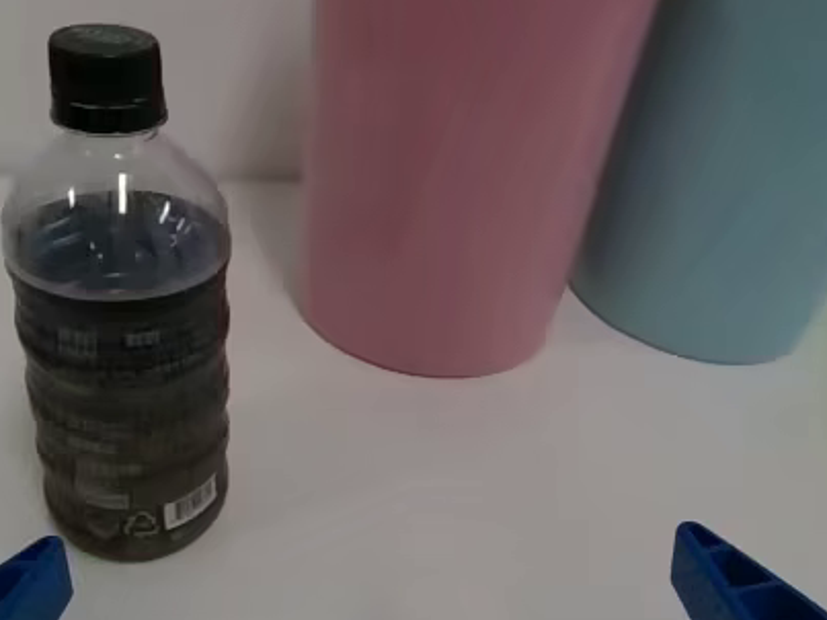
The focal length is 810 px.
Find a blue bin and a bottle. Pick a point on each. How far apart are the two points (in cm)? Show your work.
Blue bin: at (758, 128), depth ≈ 39.0 cm
Bottle: at (120, 308), depth ≈ 23.4 cm
Offset in the image plane ≈ 27.5 cm
Depth offset = 39.0 - 23.4 = 15.6 cm
Total distance = sqrt(offset in the image plane^2 + depth offset^2) = sqrt(27.5^2 + 15.6^2) = 31.6 cm
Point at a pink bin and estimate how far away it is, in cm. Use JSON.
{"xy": [466, 105], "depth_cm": 33.8}
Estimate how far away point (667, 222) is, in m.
0.44
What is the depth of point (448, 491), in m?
0.35
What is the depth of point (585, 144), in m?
0.36
